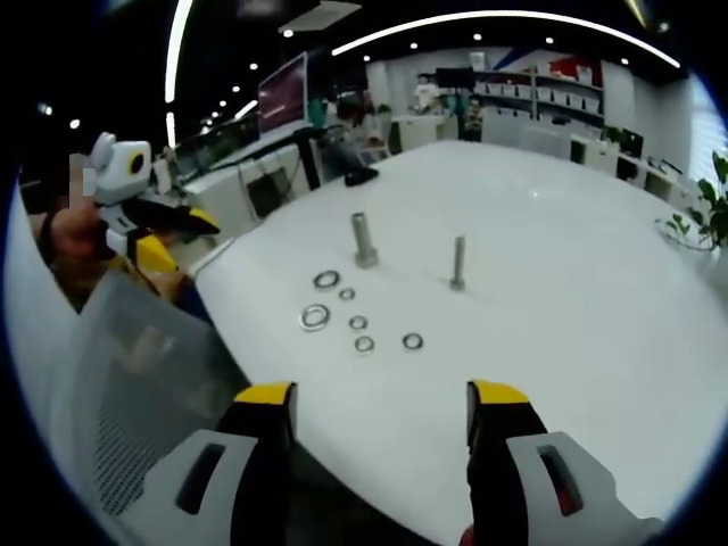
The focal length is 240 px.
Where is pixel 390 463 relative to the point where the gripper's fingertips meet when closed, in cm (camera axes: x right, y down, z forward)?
(0.9, 6.6, 0.6)

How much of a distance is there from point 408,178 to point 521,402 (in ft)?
1.922

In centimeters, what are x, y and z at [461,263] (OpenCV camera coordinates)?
(9.1, -1.5, 23.2)

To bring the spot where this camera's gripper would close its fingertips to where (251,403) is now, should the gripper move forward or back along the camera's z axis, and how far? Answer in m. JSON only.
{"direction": "back", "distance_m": 0.048}

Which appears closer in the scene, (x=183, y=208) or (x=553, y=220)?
(x=183, y=208)

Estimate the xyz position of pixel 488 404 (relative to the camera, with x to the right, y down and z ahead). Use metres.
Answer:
(0.045, 0.048, 0.076)

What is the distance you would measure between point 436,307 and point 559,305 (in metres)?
0.141

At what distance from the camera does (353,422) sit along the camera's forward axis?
161 millimetres

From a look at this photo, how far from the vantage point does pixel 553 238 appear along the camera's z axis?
292mm

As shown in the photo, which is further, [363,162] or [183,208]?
[363,162]

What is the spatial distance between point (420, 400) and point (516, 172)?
2.192 ft

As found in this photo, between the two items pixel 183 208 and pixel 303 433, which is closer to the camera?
pixel 303 433

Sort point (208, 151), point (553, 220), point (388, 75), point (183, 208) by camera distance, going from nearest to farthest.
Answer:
point (183, 208), point (553, 220), point (388, 75), point (208, 151)

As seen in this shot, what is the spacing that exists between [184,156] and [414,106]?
426.3 cm

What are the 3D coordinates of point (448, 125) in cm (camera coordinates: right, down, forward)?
(114.1, -225.8, 292.4)

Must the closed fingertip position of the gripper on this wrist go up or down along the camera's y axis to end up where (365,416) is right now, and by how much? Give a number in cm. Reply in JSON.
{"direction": "down", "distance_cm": 4.4}

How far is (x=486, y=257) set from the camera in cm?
28.4

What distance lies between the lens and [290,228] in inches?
17.61

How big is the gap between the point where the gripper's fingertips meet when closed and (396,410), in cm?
5.6

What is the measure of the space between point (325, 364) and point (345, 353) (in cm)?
2.1

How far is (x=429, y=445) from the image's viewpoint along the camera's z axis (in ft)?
0.451

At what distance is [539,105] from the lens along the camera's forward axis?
7.983 feet

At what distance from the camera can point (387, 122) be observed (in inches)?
75.66

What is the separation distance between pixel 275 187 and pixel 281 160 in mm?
288

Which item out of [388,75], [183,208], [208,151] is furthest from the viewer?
[208,151]

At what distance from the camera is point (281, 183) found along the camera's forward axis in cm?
203.9

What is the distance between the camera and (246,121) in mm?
3371
